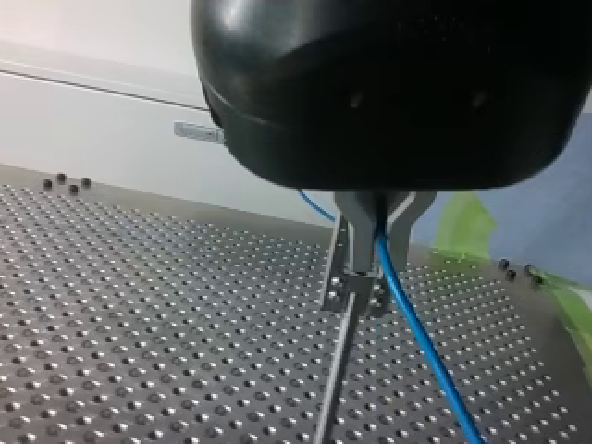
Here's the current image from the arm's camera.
[request] Looking at this photo, what's the depth of the clip at pixel (350, 287)?
a. 25 cm b. 36 cm
[reply] a
[request] Is pixel (335, 282) in front of pixel (195, 306), as seen from the camera?
a. No b. Yes
[reply] b
[request] Depth comparison between pixel (161, 202) and pixel (367, 383): which is farther?
a. pixel (367, 383) b. pixel (161, 202)
[reply] b
[request] I'm trying to tell which is farther from the camera, pixel (80, 237) or pixel (291, 363).
a. pixel (291, 363) b. pixel (80, 237)
[reply] b
[request] What's the camera's distance to pixel (113, 394)?
a. 34 cm b. 21 cm c. 56 cm
[reply] a
[request] How far off is the clip at pixel (350, 287) from pixel (367, 383)?
a. 8 cm b. 16 cm
[reply] b
[request] How much is the distance from pixel (161, 202) to pixel (80, 237)?
a. 14 cm b. 8 cm c. 22 cm d. 36 cm
[reply] a
